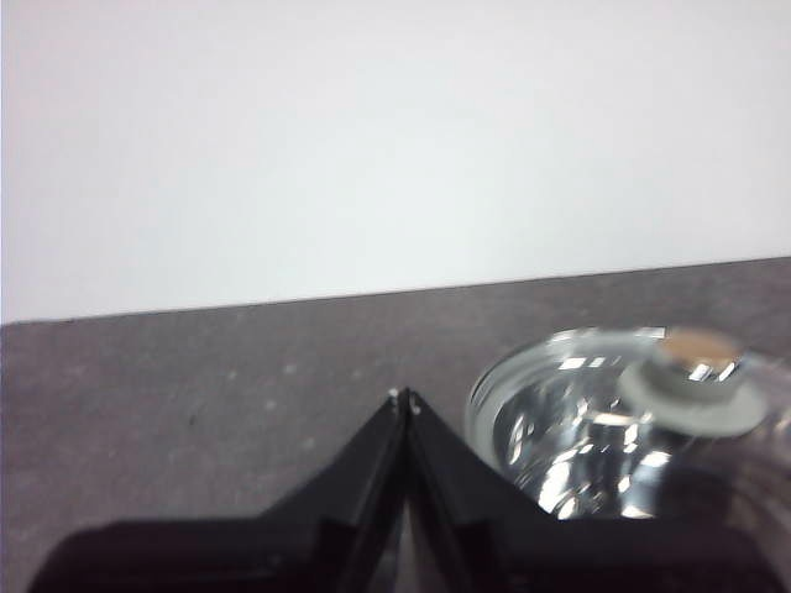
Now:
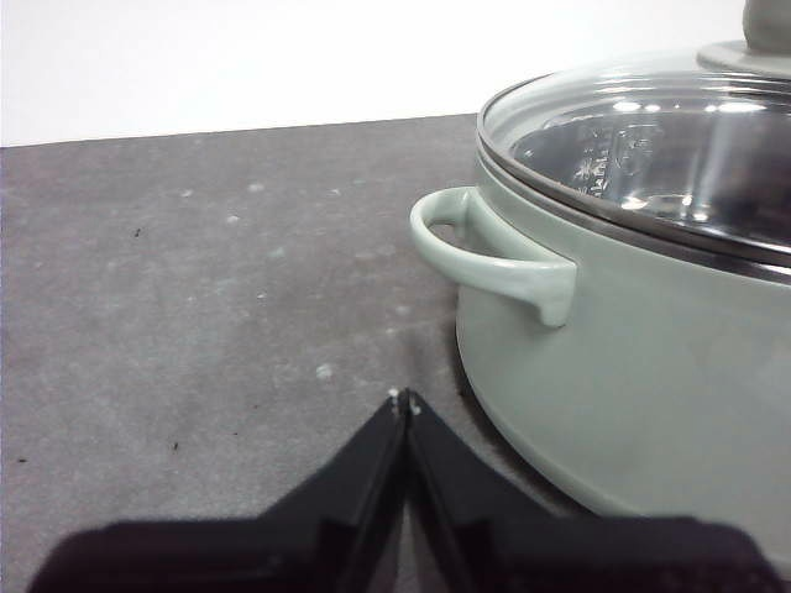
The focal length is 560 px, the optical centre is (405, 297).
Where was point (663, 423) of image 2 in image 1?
out of view
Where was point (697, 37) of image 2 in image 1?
[668, 216]
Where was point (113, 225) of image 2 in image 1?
[167, 414]
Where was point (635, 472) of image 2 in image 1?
out of view
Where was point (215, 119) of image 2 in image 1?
[252, 293]
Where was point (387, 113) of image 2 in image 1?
[399, 283]
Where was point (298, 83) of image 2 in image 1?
[323, 263]
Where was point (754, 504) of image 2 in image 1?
out of view
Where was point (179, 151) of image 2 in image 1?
[221, 326]
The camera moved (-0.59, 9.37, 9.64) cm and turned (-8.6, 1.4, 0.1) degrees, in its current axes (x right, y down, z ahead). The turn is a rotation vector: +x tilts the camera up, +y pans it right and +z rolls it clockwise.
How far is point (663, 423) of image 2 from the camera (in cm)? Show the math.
Match in image 1: out of view, so can't triangulate
Estimated depth: about 17.9 cm
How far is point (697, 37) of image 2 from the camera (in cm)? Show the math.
Match in image 1: (668, 216)
Lens distortion: small
Without the rotation = (668, 216) rotated by (8.6, -1.4, -0.1) degrees = (660, 129)
Shift in y = 129 - 37 = 92 px
Pixels from centre = 129 - 297 = -168 px
Depth = (focal length * move down - pixels from centre * move ahead) / shift = (560 * 9.37 - (-168) * 9.64) / 92 = (5247.2 - (-1619.52)) / 92 = 6866.72 / 92 = 74.6 cm
